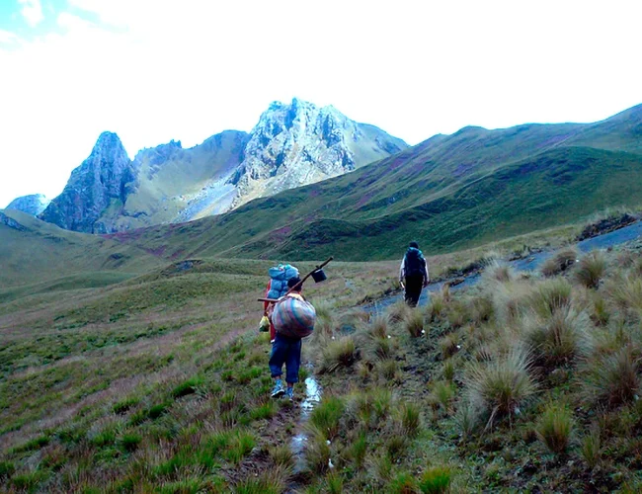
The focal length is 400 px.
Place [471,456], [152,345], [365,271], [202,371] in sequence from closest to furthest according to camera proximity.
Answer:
[471,456] → [202,371] → [152,345] → [365,271]

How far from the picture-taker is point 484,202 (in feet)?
239

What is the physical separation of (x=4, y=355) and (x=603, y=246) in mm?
27620

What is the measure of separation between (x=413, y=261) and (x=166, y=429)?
286 inches

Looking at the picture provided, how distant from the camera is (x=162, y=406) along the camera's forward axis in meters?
6.64

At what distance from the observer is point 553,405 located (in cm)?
391

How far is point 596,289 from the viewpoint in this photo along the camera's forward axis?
7.16 m

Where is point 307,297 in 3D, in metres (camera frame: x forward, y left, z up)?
(20.80, 0.69, -2.65)

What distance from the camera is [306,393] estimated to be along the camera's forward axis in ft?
21.4

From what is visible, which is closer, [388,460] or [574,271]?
[388,460]

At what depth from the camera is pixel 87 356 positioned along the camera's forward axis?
18.3 m

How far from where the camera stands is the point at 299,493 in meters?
3.74

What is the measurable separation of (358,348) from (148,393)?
13.8ft

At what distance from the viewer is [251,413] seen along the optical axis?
5629mm

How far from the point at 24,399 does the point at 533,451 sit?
1566 centimetres

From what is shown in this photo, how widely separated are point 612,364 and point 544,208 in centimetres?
6691

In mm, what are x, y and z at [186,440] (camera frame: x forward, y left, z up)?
(4922, 1661, -2379)

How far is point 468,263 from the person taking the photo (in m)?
16.9

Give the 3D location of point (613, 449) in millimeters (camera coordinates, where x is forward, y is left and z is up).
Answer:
(3133, -2296, -1584)

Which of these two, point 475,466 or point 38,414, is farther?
point 38,414

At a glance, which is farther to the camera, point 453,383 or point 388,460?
point 453,383

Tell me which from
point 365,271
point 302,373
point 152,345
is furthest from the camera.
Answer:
point 365,271

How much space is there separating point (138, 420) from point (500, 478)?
5.44 meters
